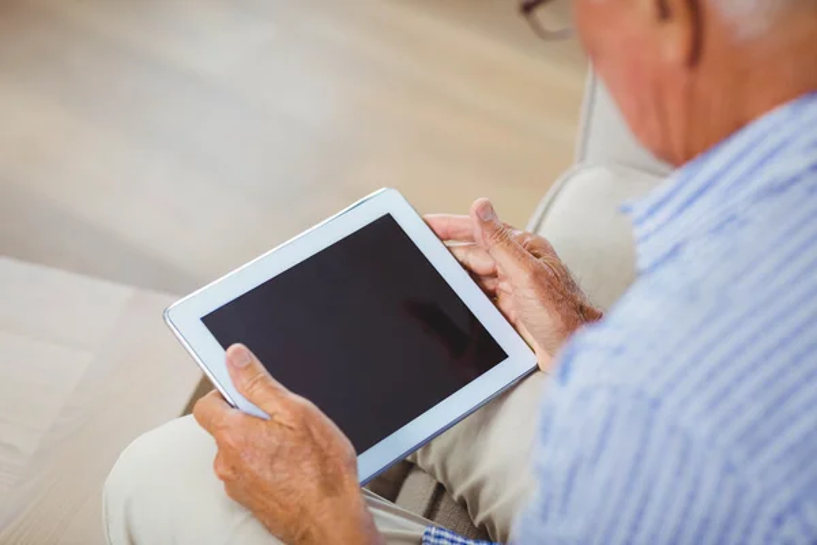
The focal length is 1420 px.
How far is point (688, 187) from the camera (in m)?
0.852
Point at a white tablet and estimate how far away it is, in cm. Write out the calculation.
Position in the image: (361, 329)
Endpoints: (173, 304), (535, 364)
Size in the image = √((535 − 173)² + (364 − 304)²) = 367 px
Physical size ≈ 29.0 cm
Distance from the camera = focal length × physical size / size in the image = 1420 × 29.0 / 367 = 112.2 cm
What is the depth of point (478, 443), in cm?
113.6
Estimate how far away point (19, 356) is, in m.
1.384
